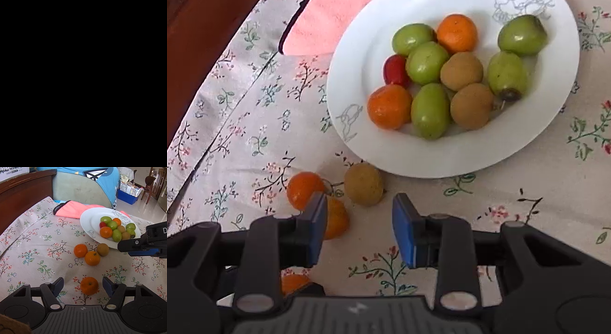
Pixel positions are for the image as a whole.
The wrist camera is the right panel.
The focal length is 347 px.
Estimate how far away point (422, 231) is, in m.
0.10
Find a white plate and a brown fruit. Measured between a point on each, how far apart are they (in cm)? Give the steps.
White plate: pixel (534, 129), depth ≈ 18.5 cm
Brown fruit: pixel (364, 183), depth ≈ 22.1 cm
Difference in the image plane ≈ 10.6 cm
Depth difference = 22.1 - 18.5 = 3.6 cm
Total distance = √(difference in the image plane² + depth difference²) = √(10.6² + 3.6²) = 11.2 cm
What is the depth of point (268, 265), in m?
0.07
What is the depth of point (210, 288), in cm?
7.0
